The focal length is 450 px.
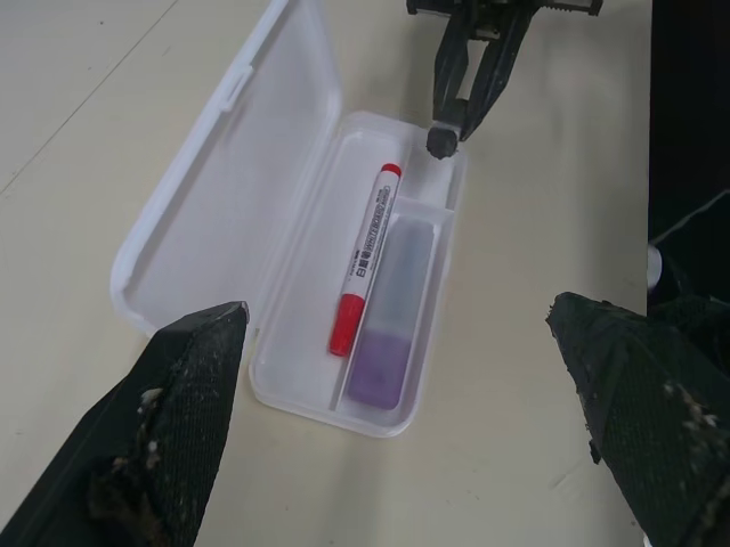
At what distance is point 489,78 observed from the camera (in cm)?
24.0

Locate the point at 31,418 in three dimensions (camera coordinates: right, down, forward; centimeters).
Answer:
(-15.8, 6.8, 21.1)

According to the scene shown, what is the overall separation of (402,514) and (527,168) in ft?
0.76

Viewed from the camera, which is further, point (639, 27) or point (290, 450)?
point (639, 27)

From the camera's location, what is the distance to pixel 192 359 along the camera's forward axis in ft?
0.24

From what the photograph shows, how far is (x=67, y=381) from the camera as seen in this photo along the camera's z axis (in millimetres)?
219

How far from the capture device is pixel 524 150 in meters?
0.32

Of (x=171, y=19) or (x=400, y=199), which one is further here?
(x=171, y=19)

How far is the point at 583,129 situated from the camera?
1.078 feet

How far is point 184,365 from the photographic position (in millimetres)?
70

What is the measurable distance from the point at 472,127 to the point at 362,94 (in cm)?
10.9

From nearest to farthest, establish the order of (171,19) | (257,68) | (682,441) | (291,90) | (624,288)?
(682,441), (257,68), (291,90), (624,288), (171,19)

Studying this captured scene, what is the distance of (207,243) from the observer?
185 mm

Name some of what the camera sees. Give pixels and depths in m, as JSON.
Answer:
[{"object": "slim white-barrelled red marker", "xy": [364, 261], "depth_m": 0.250}]

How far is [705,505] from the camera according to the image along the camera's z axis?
0.06m

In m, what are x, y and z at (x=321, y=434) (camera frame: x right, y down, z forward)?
(-0.022, 0.078, 0.221)

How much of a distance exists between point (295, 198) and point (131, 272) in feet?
0.45

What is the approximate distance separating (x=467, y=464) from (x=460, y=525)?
28 mm
